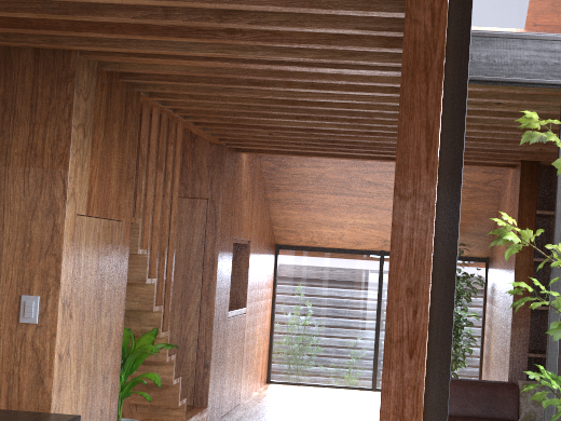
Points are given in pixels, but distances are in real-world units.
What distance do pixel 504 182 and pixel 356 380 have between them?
298 cm

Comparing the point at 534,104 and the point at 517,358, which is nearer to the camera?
the point at 534,104

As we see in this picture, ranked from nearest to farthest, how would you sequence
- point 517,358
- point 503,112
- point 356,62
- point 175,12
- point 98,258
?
1. point 175,12
2. point 356,62
3. point 98,258
4. point 503,112
5. point 517,358

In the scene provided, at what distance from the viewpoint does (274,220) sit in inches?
409

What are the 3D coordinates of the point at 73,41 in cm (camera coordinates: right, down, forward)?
(-91, -75, 437)

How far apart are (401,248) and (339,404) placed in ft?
24.5

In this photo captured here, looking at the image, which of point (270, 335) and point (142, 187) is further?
point (270, 335)

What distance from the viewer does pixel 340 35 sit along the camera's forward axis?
3912 millimetres

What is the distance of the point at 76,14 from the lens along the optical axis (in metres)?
3.78

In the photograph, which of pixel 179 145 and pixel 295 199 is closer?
pixel 179 145

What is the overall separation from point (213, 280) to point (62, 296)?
3323mm

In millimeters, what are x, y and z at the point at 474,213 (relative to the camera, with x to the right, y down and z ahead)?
(2000, 27, 9758)

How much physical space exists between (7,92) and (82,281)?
957 millimetres

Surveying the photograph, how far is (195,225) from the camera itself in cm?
784

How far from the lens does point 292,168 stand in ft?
31.3

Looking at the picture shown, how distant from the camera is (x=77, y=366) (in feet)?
15.6

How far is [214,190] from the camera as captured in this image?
7835 millimetres

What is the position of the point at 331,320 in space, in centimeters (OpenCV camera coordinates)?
(57, 122, 1066)

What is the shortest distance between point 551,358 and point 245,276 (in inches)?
207

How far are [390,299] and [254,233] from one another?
7165 mm

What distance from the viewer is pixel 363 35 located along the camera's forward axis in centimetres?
390

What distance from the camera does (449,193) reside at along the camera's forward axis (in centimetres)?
226

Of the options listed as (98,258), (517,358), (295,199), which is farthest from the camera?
(295,199)
